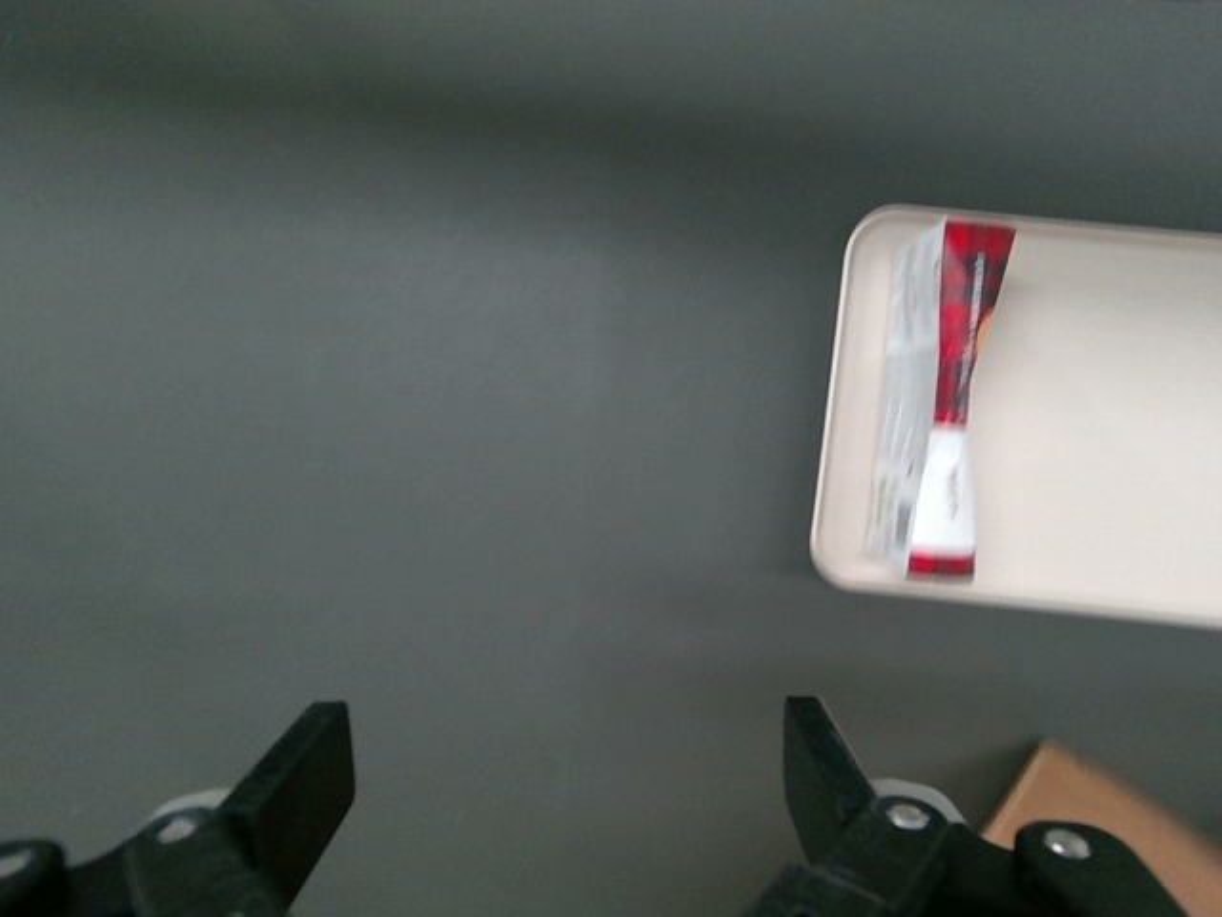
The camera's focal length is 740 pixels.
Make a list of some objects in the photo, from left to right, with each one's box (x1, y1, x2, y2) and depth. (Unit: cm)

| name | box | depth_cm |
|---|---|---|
| beige tray | [811, 206, 1222, 627] | 52.5 |
| brown cardboard box | [983, 741, 1222, 917] | 52.1 |

